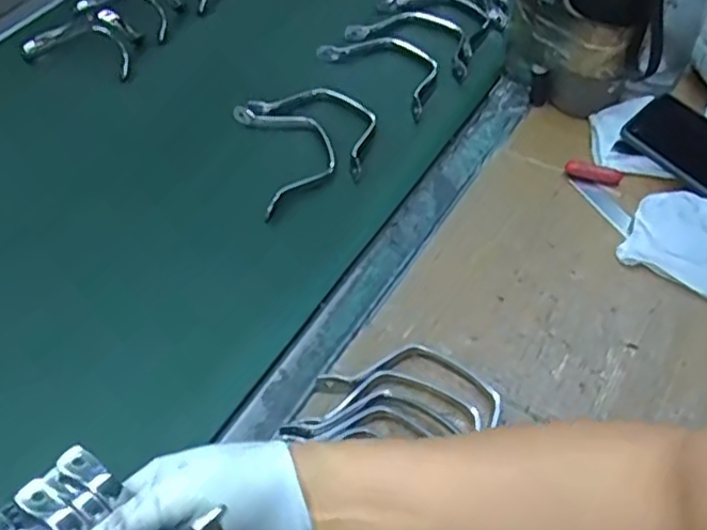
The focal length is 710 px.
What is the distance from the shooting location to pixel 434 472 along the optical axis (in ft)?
1.21

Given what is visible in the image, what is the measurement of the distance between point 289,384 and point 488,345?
151mm

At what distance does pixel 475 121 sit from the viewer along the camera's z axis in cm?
69.3

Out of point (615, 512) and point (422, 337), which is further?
point (422, 337)

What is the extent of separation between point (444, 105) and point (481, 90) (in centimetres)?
4.0

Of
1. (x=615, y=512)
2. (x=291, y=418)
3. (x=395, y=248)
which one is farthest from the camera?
(x=395, y=248)

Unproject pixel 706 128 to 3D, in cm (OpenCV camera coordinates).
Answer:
(32.8, -12.7, 65.7)

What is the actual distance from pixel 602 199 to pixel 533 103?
0.440 feet

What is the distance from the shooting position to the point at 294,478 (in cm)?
37.2

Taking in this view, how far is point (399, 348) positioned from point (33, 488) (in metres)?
0.26

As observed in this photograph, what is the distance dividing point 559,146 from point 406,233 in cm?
18.1

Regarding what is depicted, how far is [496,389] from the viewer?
1.666 ft

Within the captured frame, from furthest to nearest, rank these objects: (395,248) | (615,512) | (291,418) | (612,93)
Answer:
(612,93), (395,248), (291,418), (615,512)

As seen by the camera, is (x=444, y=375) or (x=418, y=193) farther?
(x=418, y=193)

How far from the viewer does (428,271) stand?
577 mm

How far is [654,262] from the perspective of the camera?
57.0cm

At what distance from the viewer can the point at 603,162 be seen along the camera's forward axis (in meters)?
0.65

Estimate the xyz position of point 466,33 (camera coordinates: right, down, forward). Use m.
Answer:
(0.123, -0.252, 0.768)

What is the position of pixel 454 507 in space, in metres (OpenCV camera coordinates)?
(0.052, 0.125, 0.365)

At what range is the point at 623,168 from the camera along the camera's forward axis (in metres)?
0.64

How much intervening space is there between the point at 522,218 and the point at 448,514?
318 mm

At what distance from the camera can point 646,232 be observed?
0.58m
